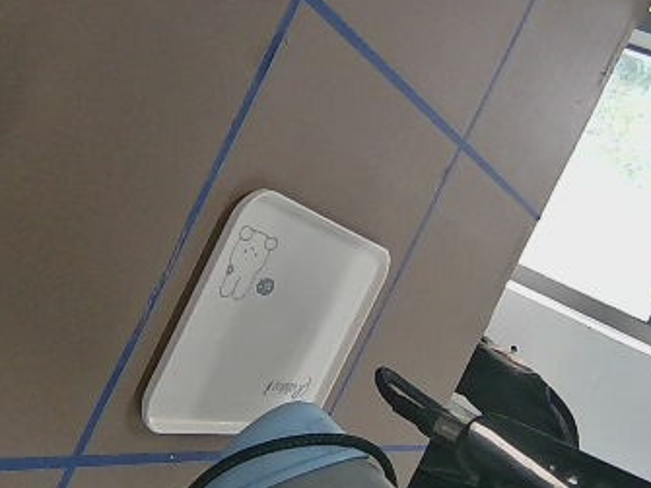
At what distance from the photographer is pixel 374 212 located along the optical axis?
929mm

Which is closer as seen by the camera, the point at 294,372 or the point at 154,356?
the point at 154,356

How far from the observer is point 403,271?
41.23 inches

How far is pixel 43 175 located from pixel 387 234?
480 mm

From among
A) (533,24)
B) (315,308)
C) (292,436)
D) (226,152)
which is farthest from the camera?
(533,24)

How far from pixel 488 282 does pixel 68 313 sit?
2.622ft

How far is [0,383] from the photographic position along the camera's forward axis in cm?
59.9

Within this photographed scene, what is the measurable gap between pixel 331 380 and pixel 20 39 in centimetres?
58.3

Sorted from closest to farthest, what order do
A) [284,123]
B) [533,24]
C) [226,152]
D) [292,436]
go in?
1. [292,436]
2. [226,152]
3. [284,123]
4. [533,24]

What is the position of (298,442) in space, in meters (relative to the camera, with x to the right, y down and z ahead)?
(-0.014, 0.105, 0.476)

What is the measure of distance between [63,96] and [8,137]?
0.041m

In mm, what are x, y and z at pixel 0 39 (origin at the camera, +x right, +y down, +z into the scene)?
(-173, -109, 497)

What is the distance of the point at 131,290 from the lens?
0.666 m

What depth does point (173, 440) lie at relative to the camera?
79.5 cm

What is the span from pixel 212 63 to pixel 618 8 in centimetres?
82.5

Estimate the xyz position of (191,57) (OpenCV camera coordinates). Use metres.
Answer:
(-0.090, -0.126, 0.620)

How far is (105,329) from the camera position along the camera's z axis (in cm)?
66.1

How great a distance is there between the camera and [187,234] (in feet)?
2.273

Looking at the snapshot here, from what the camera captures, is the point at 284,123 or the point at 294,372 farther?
the point at 294,372

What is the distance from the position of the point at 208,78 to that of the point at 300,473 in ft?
0.984

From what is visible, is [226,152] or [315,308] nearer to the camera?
[226,152]

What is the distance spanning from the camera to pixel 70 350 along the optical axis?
640 mm

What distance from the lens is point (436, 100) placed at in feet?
3.062
